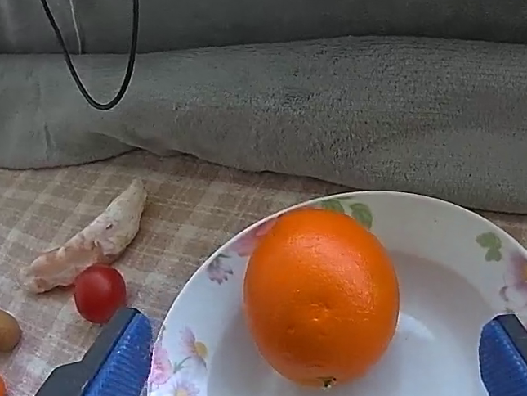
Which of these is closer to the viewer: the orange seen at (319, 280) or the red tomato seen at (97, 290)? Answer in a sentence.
For the orange seen at (319, 280) versus the red tomato seen at (97, 290), closer to the camera is the orange.
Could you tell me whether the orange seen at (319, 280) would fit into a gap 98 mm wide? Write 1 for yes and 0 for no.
1
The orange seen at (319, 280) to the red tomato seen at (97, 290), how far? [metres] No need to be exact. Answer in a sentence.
A string stretched from the orange seen at (319, 280) to the red tomato seen at (97, 290) would measure 0.14 m.
